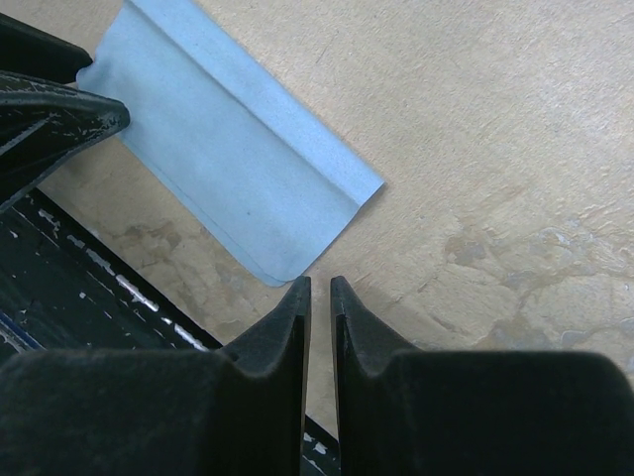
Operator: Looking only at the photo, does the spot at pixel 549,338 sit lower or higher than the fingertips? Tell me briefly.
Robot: The spot at pixel 549,338 is lower in the photo.
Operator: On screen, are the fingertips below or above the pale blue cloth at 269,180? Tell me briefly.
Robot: In the photo, the fingertips are below the pale blue cloth at 269,180.
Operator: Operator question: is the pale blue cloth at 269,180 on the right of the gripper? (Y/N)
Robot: N
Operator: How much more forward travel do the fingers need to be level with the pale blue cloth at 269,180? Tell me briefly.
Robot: Looks like 45 millimetres.
